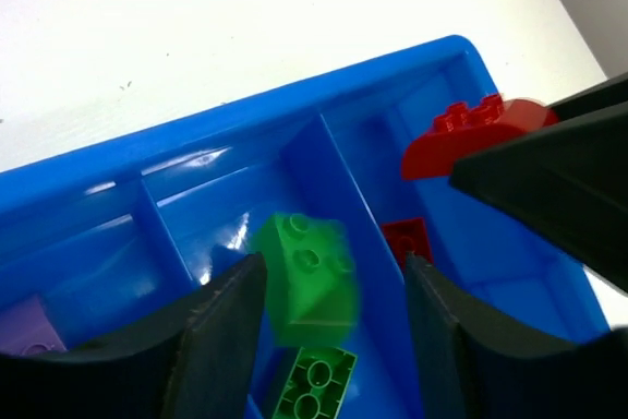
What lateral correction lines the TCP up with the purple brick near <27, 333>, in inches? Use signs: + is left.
4.6
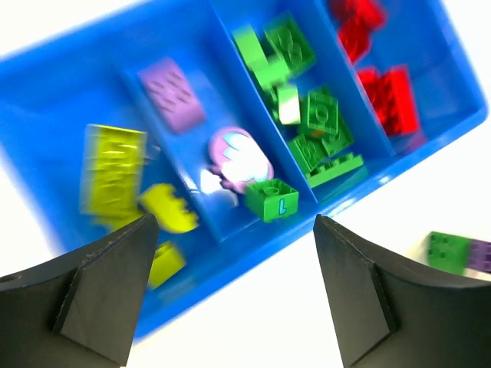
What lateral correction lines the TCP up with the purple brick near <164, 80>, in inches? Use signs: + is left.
2.5
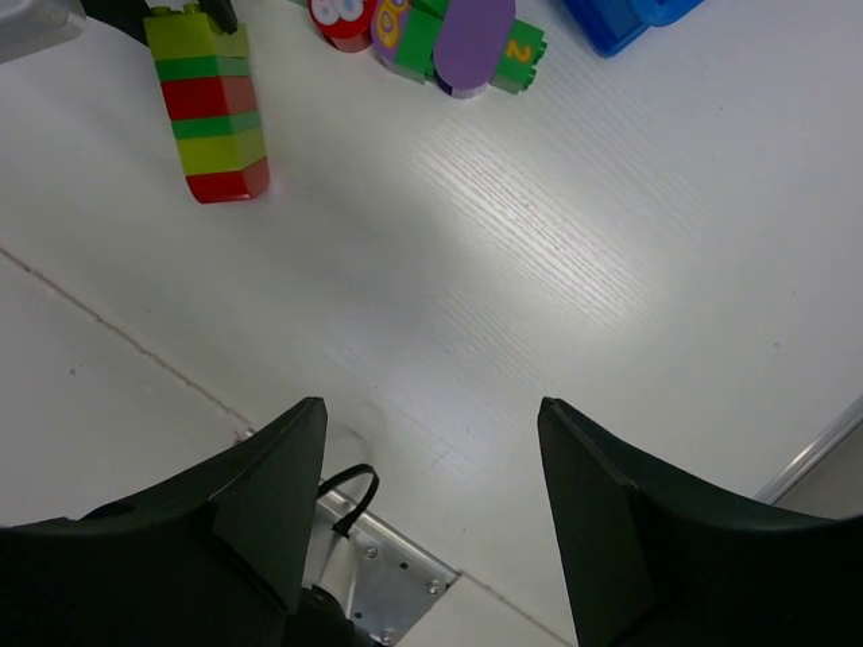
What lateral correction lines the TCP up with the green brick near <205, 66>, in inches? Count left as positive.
4.6
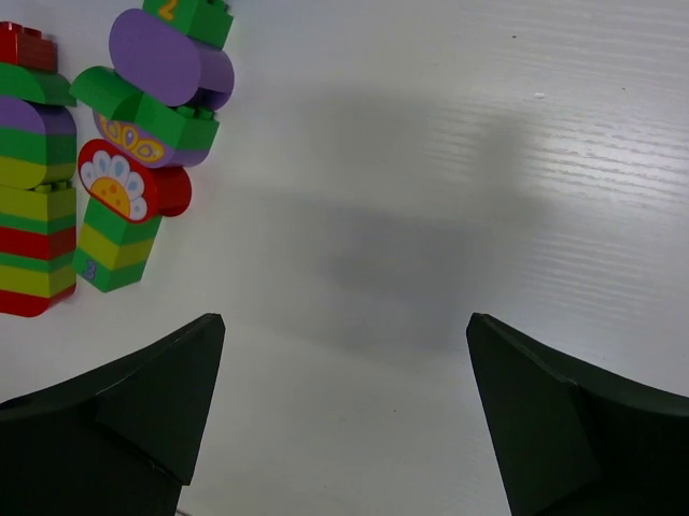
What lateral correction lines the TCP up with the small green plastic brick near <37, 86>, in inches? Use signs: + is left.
7.5
